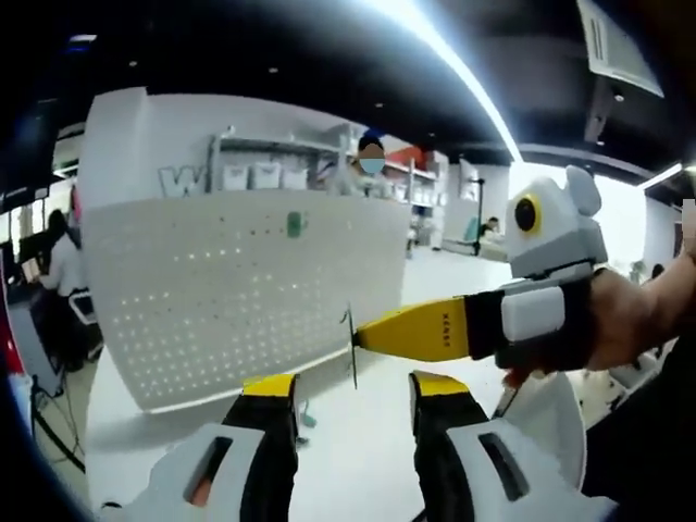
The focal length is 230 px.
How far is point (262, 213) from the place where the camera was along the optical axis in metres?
0.35

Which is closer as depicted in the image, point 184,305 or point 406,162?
point 184,305

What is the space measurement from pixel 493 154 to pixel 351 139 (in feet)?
12.39

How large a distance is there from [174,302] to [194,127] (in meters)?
2.79

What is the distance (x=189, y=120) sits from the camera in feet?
5.89

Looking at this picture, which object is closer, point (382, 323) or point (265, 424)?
point (265, 424)

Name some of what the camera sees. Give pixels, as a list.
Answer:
- long strip light [462,66]

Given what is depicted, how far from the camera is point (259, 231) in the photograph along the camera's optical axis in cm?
35.0

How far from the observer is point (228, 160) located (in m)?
2.21

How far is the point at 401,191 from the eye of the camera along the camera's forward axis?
367.0cm

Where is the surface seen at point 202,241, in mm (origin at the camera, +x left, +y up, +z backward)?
(219, 35, -290)

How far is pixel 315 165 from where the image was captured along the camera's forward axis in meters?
3.00

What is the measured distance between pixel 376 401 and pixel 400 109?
12.725ft

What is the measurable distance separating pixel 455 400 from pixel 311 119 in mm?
3598

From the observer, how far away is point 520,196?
125mm

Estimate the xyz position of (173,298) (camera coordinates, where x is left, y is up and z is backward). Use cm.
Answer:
(26.8, -5.0, -27.1)

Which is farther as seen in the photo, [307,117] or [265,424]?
[307,117]

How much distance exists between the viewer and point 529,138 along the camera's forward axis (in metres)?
2.99
